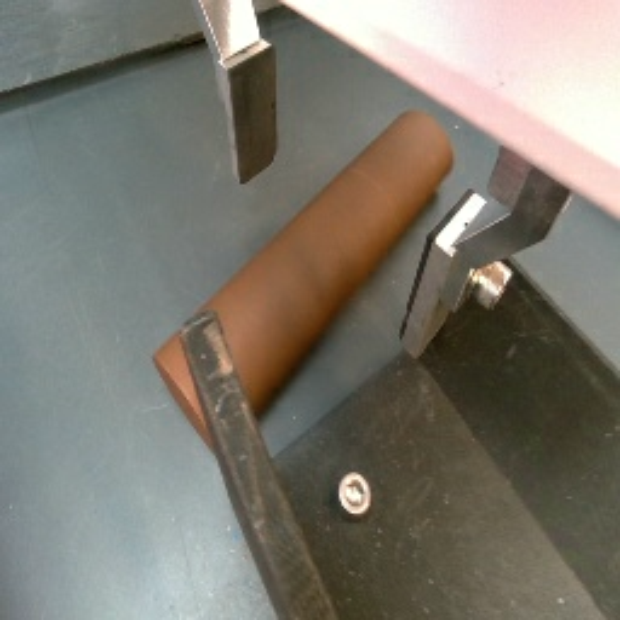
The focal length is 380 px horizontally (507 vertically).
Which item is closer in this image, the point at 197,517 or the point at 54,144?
the point at 197,517

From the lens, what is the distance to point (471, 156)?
8.24 inches

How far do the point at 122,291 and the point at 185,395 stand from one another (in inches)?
2.50

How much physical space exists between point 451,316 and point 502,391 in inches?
0.98

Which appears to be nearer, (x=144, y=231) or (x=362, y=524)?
(x=362, y=524)

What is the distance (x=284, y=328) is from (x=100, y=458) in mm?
70

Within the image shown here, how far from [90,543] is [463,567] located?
0.367 ft

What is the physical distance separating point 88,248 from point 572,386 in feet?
0.62

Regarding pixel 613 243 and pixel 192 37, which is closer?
pixel 613 243

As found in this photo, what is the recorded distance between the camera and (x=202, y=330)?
6.3 centimetres

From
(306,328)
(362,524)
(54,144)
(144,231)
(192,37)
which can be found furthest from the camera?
(192,37)

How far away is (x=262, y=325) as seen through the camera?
0.13 m

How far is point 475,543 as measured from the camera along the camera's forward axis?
0.11 m

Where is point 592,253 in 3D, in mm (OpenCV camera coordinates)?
(138, -21, 180)

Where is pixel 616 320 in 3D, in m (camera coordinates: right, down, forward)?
(0.135, 0.003, 0.162)

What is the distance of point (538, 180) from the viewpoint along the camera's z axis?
0.09 meters

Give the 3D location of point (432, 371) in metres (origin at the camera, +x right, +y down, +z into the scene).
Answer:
(0.047, 0.016, 0.138)

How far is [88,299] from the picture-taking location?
6.12 inches

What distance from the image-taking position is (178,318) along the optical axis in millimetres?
153

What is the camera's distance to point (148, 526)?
11.8cm

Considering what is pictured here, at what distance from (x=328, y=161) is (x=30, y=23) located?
17.3 centimetres

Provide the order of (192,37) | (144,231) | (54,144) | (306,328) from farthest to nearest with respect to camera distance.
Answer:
(192,37) → (54,144) → (144,231) → (306,328)

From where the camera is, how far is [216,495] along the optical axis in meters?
0.12
